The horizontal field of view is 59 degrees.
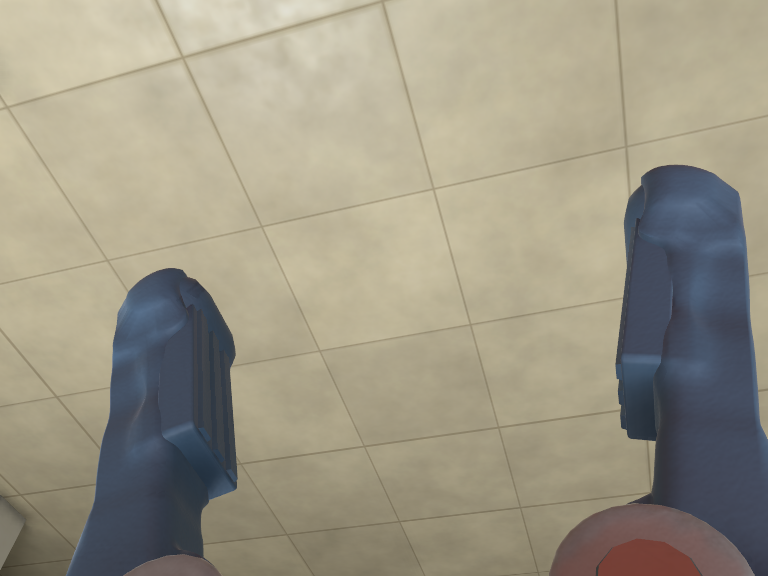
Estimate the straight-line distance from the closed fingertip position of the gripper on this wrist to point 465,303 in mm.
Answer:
1125

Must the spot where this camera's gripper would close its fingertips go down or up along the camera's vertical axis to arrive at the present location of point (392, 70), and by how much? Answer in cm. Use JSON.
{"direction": "up", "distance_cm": 30.9}

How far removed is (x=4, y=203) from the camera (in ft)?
3.78

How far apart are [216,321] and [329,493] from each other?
1.58 metres

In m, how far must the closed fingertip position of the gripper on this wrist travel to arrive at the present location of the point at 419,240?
1.04

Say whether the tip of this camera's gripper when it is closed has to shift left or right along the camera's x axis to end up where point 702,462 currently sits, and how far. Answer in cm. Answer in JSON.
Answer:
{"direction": "right", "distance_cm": 2.8}

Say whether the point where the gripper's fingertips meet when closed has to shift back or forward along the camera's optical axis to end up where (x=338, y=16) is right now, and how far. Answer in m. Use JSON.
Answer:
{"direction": "forward", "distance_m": 0.809}

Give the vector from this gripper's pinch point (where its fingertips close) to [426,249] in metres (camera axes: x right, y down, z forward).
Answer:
(0.068, -0.063, 1.045)

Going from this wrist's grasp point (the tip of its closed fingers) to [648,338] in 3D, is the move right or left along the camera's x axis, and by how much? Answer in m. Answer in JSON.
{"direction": "right", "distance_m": 0.028}

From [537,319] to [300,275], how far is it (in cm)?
44.2

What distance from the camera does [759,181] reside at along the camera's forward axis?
105.5 cm

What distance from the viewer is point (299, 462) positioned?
1557 millimetres

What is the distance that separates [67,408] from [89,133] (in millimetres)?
694

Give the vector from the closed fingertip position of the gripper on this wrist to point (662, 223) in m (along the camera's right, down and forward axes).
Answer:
(0.035, -0.006, -0.025)

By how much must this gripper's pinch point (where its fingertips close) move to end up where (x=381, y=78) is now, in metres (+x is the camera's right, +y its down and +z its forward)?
(-0.009, -0.300, 0.860)

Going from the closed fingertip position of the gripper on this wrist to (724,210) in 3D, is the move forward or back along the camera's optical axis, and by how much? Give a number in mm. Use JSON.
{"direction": "back", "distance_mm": 27}

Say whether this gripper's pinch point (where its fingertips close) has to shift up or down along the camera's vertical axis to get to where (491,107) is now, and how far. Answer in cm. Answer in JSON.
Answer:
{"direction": "up", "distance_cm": 26.3}

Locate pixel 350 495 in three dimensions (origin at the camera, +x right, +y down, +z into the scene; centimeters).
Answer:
(-8.0, 49.7, 162.8)

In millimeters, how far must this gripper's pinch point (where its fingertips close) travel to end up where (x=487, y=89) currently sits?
920

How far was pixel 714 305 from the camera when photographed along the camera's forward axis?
0.09 m
